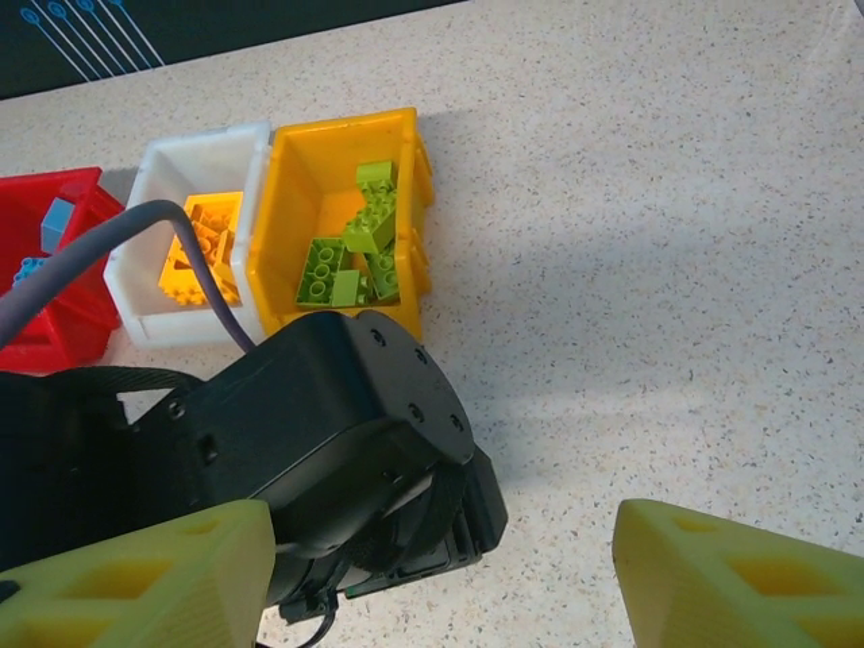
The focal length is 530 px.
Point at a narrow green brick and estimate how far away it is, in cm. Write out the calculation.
Pixel: (348, 286)
Opposite edges: (332, 288), (367, 288)
Span in the image = 367 - 332 = 35 px
Physical span ≈ 2.7 cm
Distance from the camera = focal length * physical span / span in the image = 530 * 2.7 / 35 = 40.9 cm
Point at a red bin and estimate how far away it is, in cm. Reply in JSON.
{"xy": [70, 331], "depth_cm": 43.5}
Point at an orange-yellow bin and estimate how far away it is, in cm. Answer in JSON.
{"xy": [313, 196], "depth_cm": 47.3}
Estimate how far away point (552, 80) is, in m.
0.501
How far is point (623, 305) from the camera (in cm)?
39.0
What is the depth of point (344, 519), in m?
0.146
